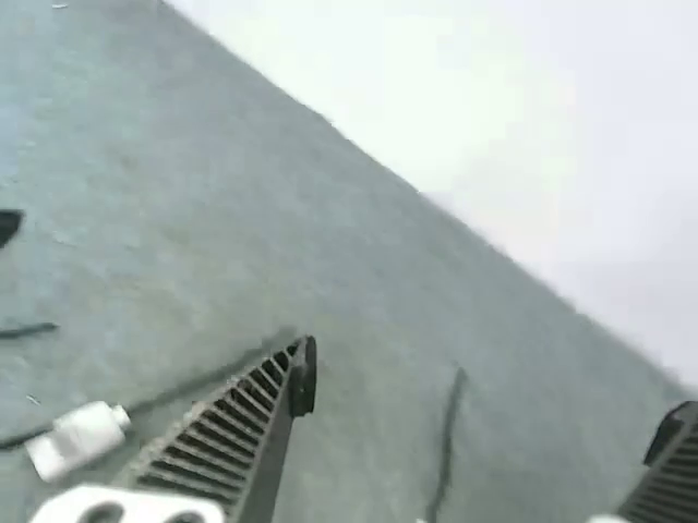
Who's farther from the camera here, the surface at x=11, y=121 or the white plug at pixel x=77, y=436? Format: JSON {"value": "surface at x=11, y=121"}
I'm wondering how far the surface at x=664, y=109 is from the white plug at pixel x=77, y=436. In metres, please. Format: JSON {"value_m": 0.464}
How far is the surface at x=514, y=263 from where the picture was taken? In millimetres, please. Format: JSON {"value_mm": 496}
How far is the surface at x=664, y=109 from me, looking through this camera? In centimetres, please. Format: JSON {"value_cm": 34.9}
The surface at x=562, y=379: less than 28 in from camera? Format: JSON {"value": true}
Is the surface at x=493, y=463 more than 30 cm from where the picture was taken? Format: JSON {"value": true}
